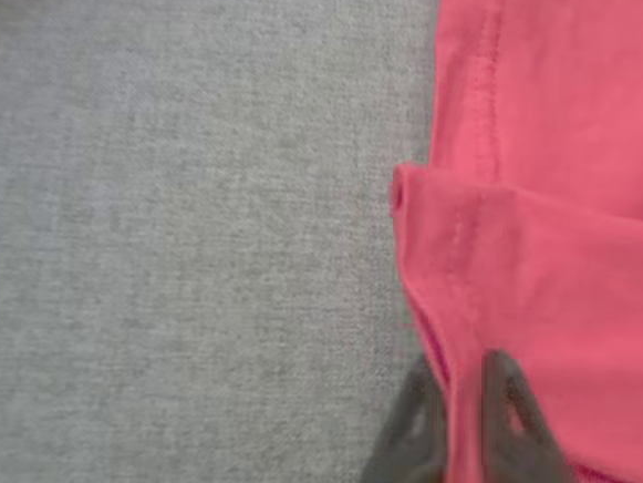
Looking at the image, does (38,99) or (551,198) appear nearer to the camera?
(551,198)

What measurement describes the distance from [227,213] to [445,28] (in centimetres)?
7.7

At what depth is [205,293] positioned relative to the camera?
128 millimetres

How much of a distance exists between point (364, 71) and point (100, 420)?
0.104m

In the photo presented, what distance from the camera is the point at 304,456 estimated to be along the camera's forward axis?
113 millimetres

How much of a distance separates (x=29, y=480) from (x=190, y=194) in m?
0.067

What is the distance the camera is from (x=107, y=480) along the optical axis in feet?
0.375

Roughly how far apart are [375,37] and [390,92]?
0.063ft

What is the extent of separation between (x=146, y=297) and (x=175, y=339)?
11 millimetres

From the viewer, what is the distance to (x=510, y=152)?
0.451ft

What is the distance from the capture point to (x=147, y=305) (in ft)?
0.419

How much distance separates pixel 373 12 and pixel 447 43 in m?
0.025

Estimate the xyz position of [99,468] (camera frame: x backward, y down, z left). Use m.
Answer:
(-0.115, 0.045, 0.044)

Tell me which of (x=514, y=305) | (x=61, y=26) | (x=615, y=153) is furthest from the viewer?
(x=61, y=26)

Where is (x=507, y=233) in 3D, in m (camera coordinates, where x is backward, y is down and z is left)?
(-0.122, -0.003, -0.043)

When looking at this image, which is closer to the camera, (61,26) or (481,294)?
(481,294)

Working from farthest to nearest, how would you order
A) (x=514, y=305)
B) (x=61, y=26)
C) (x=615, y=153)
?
(x=61, y=26) > (x=615, y=153) > (x=514, y=305)

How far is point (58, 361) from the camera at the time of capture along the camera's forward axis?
0.407ft

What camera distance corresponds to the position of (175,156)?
0.143 meters

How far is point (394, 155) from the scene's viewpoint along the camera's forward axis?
0.460 feet

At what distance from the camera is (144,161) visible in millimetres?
143

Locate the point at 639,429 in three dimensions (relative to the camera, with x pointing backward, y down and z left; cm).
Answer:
(-10.3, 4.1, -6.9)

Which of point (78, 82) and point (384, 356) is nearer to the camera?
point (384, 356)
